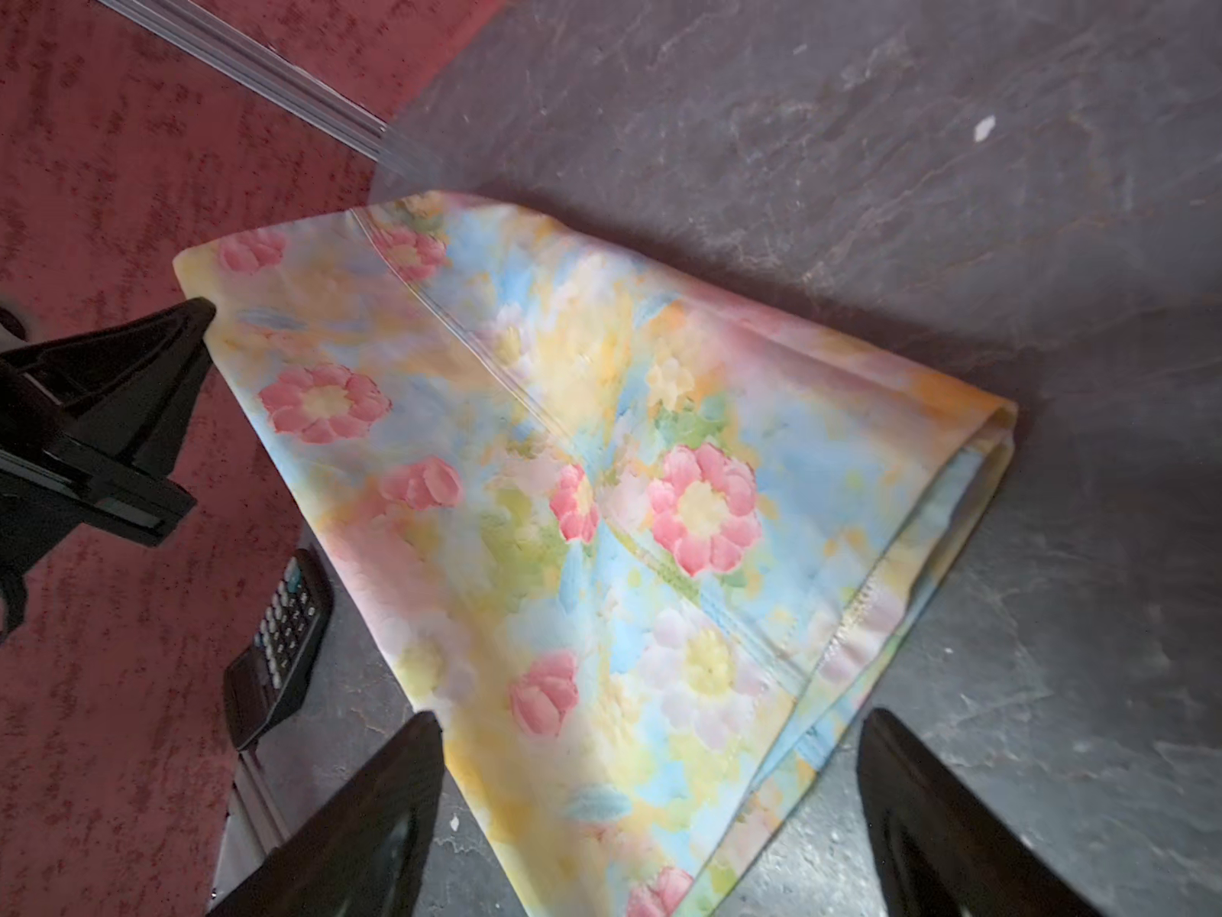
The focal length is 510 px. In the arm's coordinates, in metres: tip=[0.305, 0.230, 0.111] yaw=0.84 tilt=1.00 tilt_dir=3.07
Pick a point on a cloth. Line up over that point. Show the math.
Cloth: pixel (644, 501)
Going straight down, the gripper lands at: (846, 686)
Offset right in the picture ~ -0.071 m
Offset up in the picture ~ 0.060 m
Picture right, in the arm's axes = (cos(yaw), sin(yaw)) = (cos(0.84), sin(0.84)) = (0.667, 0.745)
Picture up, in the arm's axes = (-sin(yaw), cos(yaw)) = (-0.745, 0.667)
Move = offset right * picture right + offset up * picture up = -0.071 * (0.667, 0.745) + 0.060 * (-0.745, 0.667) = (-0.092, -0.013) m
Goal = tip + move = (0.305, 0.230) + (-0.092, -0.013) = (0.213, 0.217) m
Length of the move = sqrt((-0.092)**2 + (-0.013)**2) = 0.093 m
Lined up to begin with (within 0.02 m)? 0.093 >= 0.02, so no
